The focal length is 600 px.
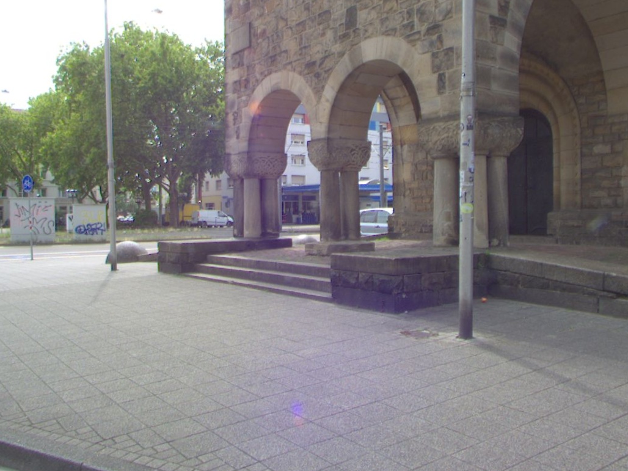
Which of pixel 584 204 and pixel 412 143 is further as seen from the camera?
pixel 412 143

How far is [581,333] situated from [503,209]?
2871 millimetres

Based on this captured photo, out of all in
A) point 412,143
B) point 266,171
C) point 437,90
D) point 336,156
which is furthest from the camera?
point 412,143

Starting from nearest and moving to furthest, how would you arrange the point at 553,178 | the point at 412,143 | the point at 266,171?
the point at 266,171 → the point at 553,178 → the point at 412,143

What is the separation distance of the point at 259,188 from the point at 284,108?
1.79 m

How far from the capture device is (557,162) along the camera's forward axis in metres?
13.8

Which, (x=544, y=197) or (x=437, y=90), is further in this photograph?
(x=544, y=197)

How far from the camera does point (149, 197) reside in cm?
7089

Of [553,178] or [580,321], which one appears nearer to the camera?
[580,321]

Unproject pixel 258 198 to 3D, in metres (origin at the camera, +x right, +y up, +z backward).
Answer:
(-1.26, 0.81, -13.41)

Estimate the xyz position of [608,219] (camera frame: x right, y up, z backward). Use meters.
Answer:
(5.84, 0.32, -12.45)

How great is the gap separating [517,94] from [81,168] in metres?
55.3

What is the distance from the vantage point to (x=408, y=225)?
54.8 feet

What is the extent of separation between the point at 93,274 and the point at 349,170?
6047 millimetres

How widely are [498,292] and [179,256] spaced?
6449 mm

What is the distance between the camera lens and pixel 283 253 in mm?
12135

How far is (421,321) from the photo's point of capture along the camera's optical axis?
702 cm

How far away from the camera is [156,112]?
59.4 metres

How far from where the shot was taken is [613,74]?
1223 centimetres

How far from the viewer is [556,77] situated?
43.6 feet

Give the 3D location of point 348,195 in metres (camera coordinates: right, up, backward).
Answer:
(0.64, 0.73, -11.48)

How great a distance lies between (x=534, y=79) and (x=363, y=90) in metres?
4.96

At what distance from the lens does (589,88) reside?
1274 cm
